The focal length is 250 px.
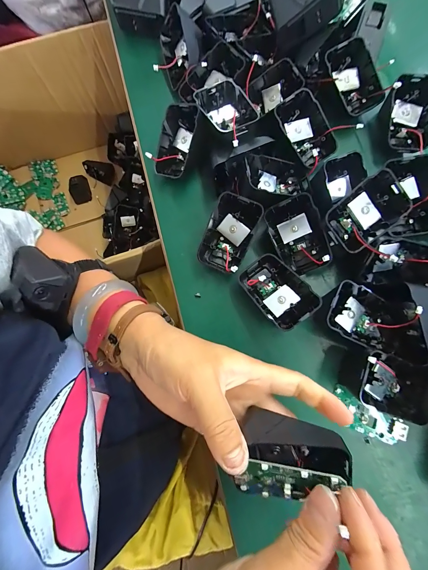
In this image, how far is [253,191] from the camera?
9.28 inches

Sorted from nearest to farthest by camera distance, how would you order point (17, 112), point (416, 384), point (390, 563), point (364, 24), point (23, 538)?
1. point (390, 563)
2. point (23, 538)
3. point (416, 384)
4. point (364, 24)
5. point (17, 112)

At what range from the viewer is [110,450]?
10.36 inches

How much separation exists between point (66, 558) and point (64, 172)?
724 mm

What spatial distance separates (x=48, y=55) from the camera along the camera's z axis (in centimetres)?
46.0

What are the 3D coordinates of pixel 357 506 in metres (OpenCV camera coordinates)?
(0.071, 0.109, 0.125)

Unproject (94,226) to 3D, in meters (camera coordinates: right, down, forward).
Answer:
(-0.296, -0.145, 0.632)

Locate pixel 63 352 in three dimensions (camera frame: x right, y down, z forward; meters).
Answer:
(-0.114, 0.052, 0.194)

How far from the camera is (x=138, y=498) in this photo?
31.3cm

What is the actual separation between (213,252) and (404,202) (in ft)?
0.56

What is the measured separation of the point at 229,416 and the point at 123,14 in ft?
1.44

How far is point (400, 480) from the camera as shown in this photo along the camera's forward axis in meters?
0.22

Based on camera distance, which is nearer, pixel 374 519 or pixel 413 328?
pixel 374 519

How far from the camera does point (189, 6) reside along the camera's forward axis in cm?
28.0

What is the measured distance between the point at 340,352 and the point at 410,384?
0.190 feet

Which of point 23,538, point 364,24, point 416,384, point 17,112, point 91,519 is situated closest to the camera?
point 23,538

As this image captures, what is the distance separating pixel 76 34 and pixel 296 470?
67.8 cm

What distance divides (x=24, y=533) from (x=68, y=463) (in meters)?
0.04

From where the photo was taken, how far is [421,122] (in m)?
0.26

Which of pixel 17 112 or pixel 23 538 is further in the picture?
pixel 17 112

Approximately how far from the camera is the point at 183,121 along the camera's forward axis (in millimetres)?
254

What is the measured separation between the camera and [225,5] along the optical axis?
0.28 meters

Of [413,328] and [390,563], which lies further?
[413,328]
